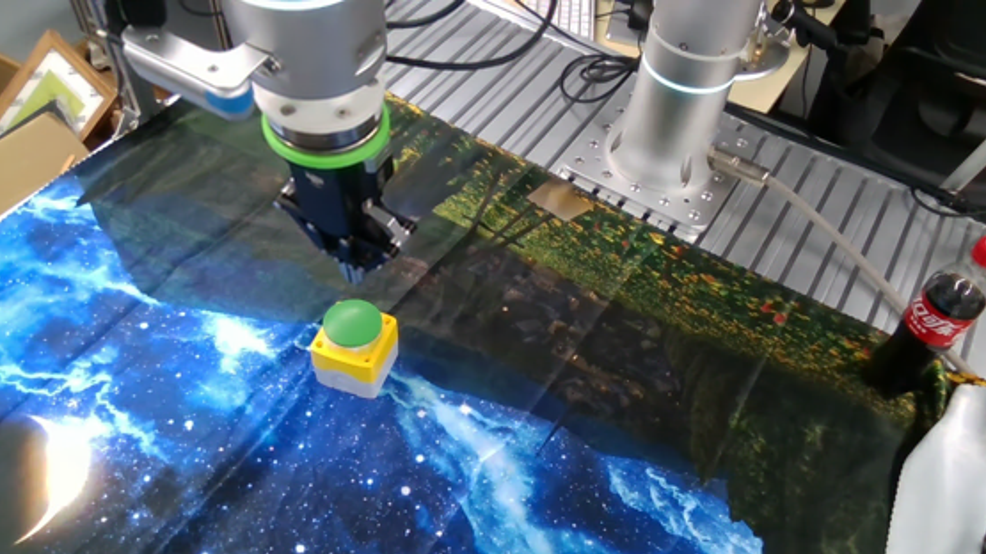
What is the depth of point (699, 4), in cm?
92.9
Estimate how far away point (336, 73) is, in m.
0.497
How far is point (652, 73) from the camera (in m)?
1.027
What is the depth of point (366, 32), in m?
0.491
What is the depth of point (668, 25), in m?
0.969
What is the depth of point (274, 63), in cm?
48.4
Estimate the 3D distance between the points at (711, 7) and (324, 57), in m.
0.584
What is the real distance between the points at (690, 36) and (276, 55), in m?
0.610
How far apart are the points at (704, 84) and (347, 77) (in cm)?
61.3
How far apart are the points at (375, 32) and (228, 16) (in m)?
0.086
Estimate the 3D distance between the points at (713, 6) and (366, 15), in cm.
56.3
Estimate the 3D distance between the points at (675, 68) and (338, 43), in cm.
60.8
